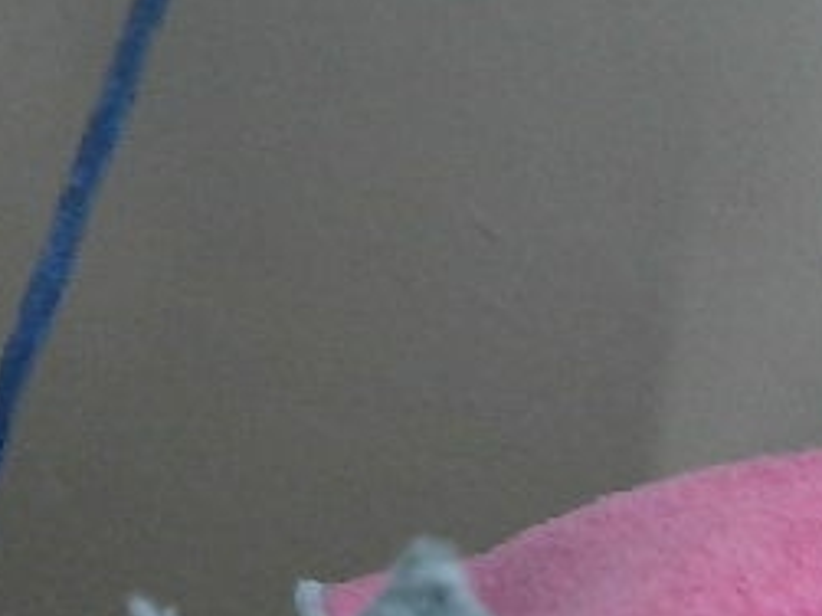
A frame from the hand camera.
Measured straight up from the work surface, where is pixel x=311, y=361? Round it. Its height is 0 cm.
